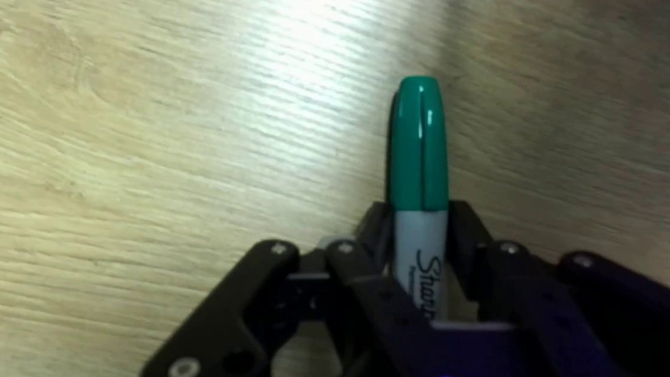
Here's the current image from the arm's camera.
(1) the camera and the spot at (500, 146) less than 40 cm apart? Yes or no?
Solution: Yes
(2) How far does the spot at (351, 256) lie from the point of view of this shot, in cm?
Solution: 12.4 cm
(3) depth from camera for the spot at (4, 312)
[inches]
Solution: 6.4 in
